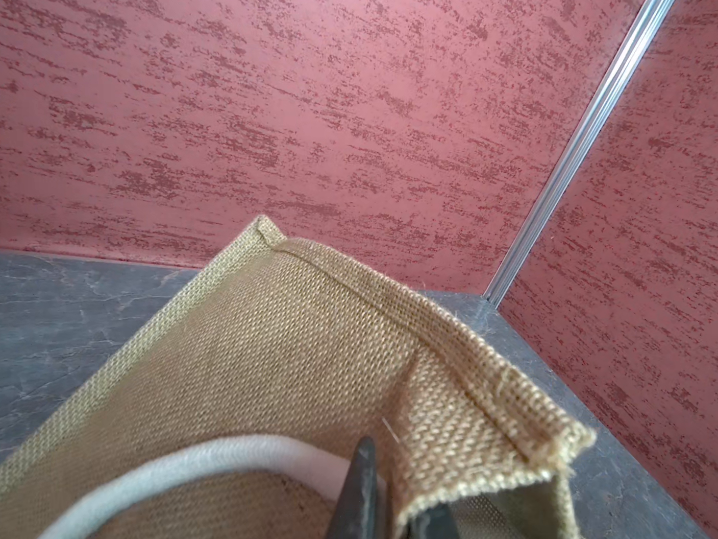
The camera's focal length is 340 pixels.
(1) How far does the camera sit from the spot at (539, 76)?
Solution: Depth: 610mm.
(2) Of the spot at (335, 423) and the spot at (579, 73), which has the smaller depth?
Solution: The spot at (335, 423) is the nearer one.
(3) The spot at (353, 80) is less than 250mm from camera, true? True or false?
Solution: false
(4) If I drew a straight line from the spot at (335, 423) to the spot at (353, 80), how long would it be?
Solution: About 497mm, straight-line.
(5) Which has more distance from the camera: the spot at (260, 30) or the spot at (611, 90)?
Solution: That's the spot at (611, 90).
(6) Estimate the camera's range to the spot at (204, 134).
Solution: I'd say 487mm.
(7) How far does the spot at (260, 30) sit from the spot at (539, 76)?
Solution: 498mm or so.
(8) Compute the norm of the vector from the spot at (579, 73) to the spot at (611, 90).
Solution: Roughly 92mm.
